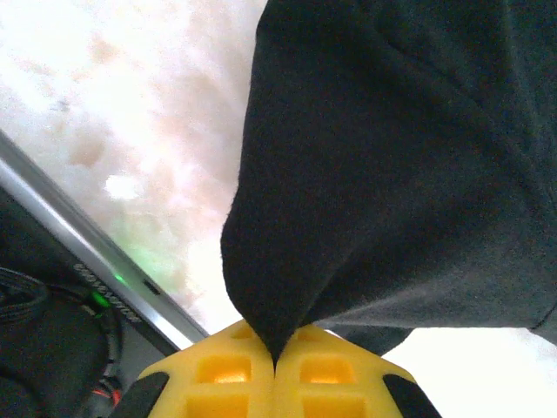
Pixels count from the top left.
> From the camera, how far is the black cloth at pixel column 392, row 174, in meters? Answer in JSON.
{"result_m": 0.178}
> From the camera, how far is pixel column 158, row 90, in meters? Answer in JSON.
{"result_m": 0.162}
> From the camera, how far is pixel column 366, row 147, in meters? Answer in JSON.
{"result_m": 0.176}
